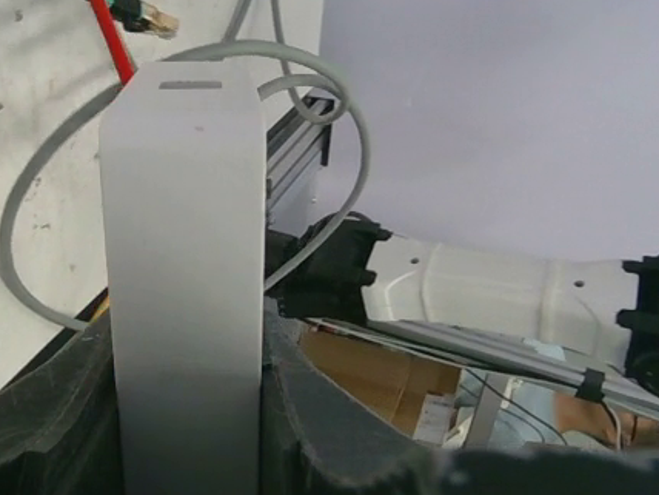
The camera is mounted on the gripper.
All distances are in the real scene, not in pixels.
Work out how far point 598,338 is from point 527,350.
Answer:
Roughly 44.2 cm.
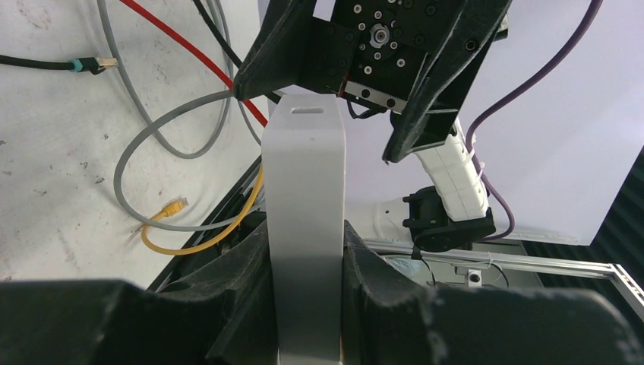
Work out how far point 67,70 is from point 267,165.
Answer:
Roughly 30.0 cm.
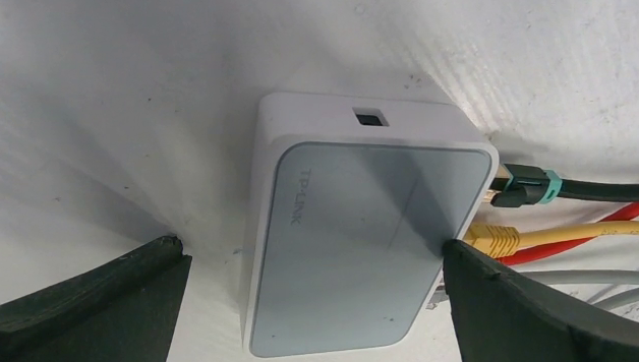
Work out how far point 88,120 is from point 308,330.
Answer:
Roughly 9.9 cm.
